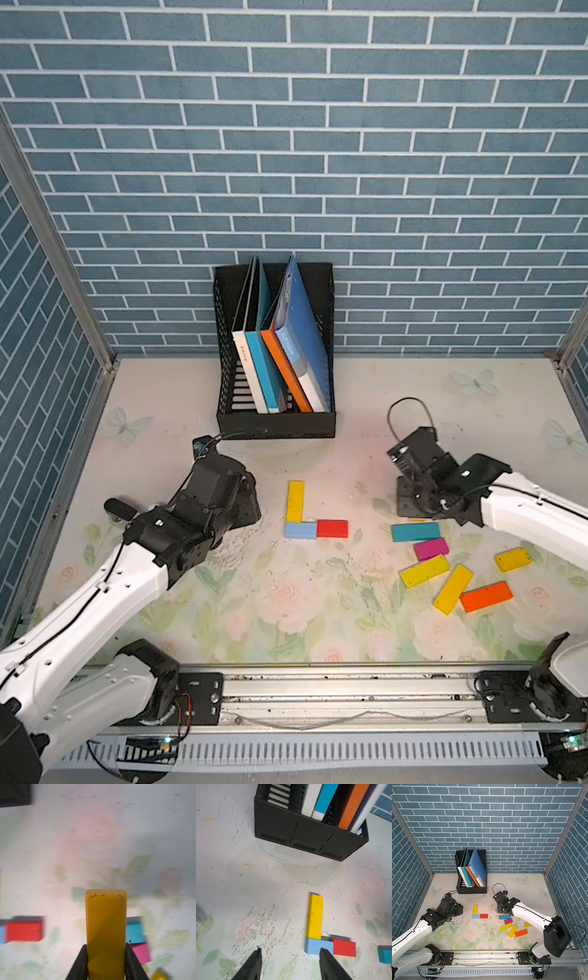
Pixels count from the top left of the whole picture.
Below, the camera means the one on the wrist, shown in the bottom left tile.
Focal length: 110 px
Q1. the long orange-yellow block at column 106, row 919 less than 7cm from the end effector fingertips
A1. yes

